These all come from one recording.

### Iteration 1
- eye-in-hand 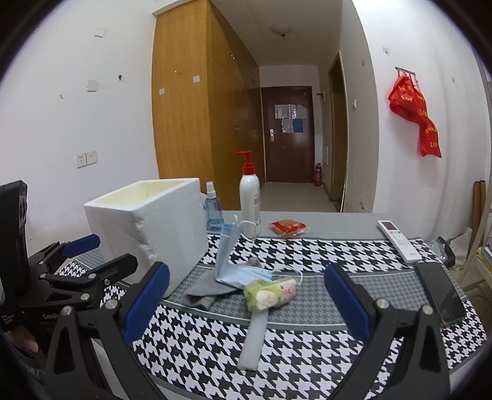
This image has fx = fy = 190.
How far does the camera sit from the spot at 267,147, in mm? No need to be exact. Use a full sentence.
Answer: The spot at 267,147 is at a depth of 3743 millimeters.

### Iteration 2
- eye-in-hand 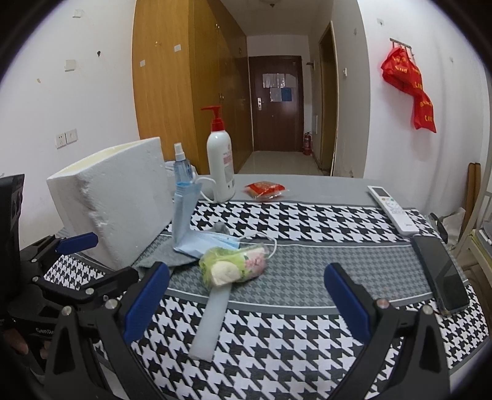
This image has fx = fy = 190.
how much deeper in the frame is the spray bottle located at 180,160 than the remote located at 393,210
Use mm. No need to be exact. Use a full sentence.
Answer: The range offset of the spray bottle located at 180,160 beyond the remote located at 393,210 is 113 millimeters.
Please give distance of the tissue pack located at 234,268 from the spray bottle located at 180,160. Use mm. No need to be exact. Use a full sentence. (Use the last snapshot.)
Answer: The direct distance between the tissue pack located at 234,268 and the spray bottle located at 180,160 works out to 307 millimeters.
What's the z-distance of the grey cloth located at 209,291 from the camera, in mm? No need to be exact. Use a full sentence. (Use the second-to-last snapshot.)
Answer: From the look of it, the grey cloth located at 209,291 is 263 millimeters from the camera.
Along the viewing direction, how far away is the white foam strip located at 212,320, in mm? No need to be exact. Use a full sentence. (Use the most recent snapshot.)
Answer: The camera is separated from the white foam strip located at 212,320 by 168 millimeters.
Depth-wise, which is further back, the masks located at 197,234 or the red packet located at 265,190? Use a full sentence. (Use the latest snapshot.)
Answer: Of the two, the masks located at 197,234 and the red packet located at 265,190, the farther is the red packet.
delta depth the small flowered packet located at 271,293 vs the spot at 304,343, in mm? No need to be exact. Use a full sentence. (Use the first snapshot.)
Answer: Depth-wise, the small flowered packet located at 271,293 exceeds the spot at 304,343 by 48 millimeters.
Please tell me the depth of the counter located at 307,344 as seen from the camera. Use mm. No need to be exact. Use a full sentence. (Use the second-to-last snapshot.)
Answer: The distance from the camera to the counter located at 307,344 is 183 millimeters.
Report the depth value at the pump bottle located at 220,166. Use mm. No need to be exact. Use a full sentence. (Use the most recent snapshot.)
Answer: From where the picture was taken, the pump bottle located at 220,166 is about 361 millimeters away.
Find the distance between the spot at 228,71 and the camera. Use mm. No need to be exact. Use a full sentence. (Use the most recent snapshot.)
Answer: The estimated depth of the spot at 228,71 from the camera is 1916 millimeters.
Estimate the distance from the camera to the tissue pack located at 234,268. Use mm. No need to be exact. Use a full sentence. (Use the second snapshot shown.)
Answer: The tissue pack located at 234,268 lies at roughly 198 millimeters from the camera.
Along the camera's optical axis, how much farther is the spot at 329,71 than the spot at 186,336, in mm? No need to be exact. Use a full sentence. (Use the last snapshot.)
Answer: From the camera, the spot at 329,71 is more distant than the spot at 186,336 by 1720 millimeters.
